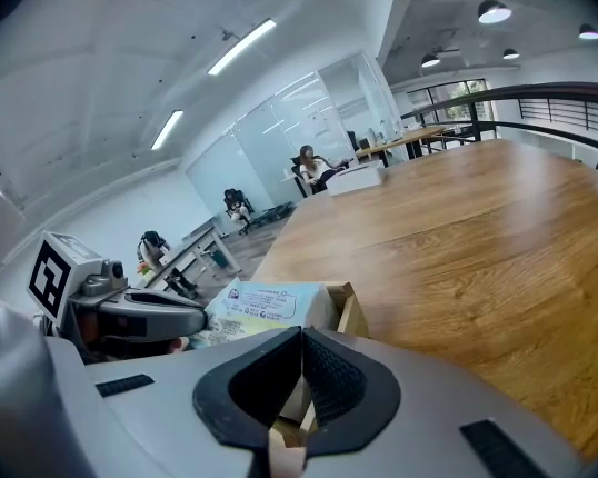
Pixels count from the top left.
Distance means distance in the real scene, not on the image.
Prompt: Find the distance between the spot at pixel [354, 217] and the spot at pixel [257, 275]. Tell me briefly.
Response: Straight line: 10.8 inches.

Prompt: What's the depth to the spot at pixel [257, 275]? Tell me briefly.
Response: 15.3 inches from the camera.

Prompt: Identify the one closer to the camera: the spot at pixel [436, 113] or the packet @ [262, 301]. Tell me briefly.
Response: Should be the packet @ [262, 301].

Prompt: If I'm looking through this camera, how far away is the spot at pixel [354, 217]? Tell me briefly.
Response: Around 15.9 inches.

Prompt: Judging from the image, how far is the spot at pixel [436, 113] from the packet @ [262, 301]? Tell me briefly.
Response: Around 261.0 inches, point to point.

Prompt: What's the distance from my viewpoint to the spot at pixel [379, 153]? Tell me briefly.
Response: 62.7 inches or so.

